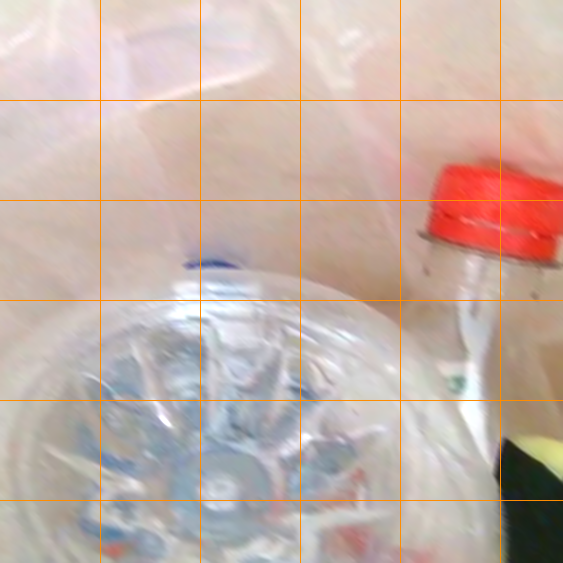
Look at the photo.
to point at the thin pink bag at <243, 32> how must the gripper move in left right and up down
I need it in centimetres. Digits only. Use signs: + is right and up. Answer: +0.3, +4.8
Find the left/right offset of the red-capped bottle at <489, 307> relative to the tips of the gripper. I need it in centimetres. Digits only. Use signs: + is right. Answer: +6.2
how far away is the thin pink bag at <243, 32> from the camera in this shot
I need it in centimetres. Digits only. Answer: 12.8
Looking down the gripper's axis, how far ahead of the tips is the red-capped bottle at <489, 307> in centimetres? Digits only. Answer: 6.7
